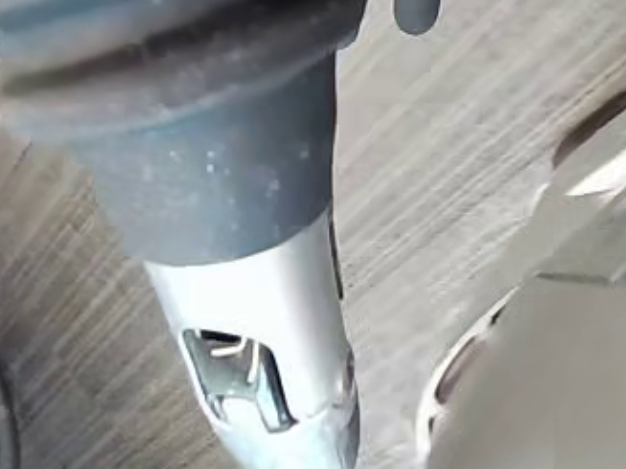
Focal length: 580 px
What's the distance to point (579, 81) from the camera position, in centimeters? 51.9 cm.
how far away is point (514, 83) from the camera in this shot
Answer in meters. 0.539 m.
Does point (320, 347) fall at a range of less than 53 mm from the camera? No.
